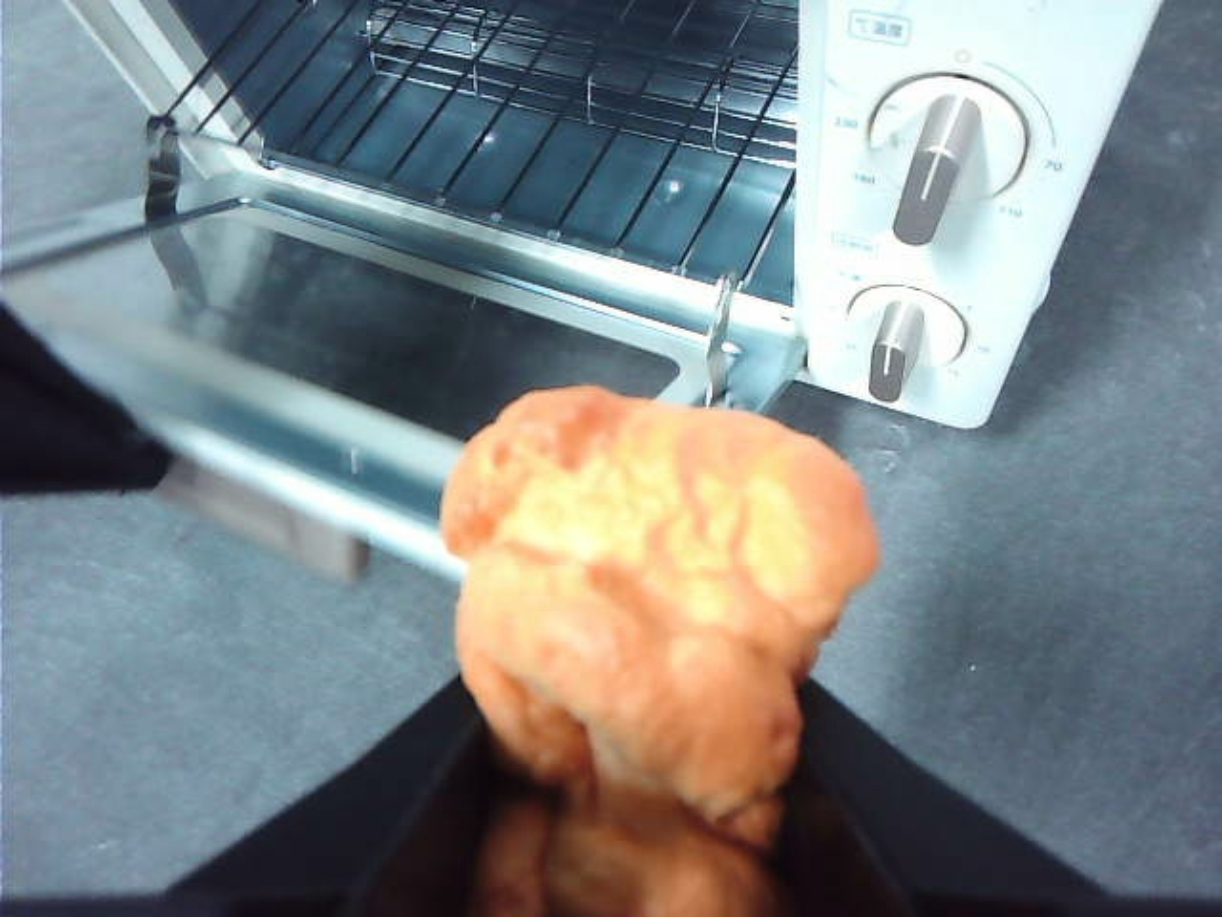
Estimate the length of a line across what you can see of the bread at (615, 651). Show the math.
Real span ≈ 3.9 cm
Opposite edges: (457, 651), (818, 651)
Span in pixels = 818 - 457 = 361 px
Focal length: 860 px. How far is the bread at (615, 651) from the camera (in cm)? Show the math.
Depth = focal length * real span / span in pixels = 860 * 3.9 / 361 = 9.3 cm
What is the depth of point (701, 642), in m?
0.086
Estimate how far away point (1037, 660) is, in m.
0.294
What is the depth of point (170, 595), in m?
0.357
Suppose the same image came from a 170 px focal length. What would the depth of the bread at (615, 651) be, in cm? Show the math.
Depth = focal length * real span / span in pixels = 170 * 3.9 / 361 = 1.8 cm
